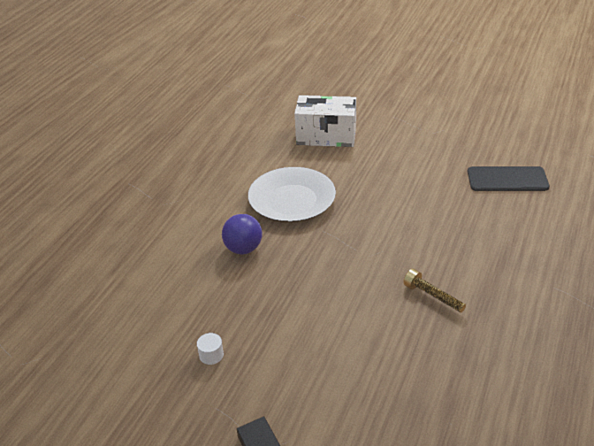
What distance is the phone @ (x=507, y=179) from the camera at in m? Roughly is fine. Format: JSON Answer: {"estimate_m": 1.4}
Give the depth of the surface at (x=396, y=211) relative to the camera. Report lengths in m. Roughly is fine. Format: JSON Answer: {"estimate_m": 1.3}
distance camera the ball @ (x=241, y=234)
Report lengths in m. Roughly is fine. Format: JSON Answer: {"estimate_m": 1.2}
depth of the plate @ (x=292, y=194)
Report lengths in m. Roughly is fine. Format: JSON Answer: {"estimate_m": 1.4}
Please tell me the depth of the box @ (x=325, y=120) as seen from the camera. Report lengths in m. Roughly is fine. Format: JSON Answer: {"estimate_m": 1.5}
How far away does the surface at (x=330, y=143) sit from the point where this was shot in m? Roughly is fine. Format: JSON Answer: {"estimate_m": 1.5}
